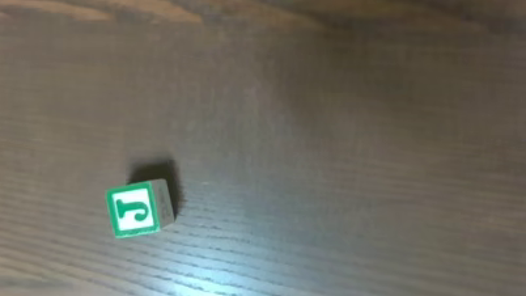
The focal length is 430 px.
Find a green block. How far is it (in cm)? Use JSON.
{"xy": [138, 201], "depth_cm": 24.6}
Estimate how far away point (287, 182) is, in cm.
26.2
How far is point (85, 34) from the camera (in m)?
0.277
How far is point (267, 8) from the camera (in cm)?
25.3
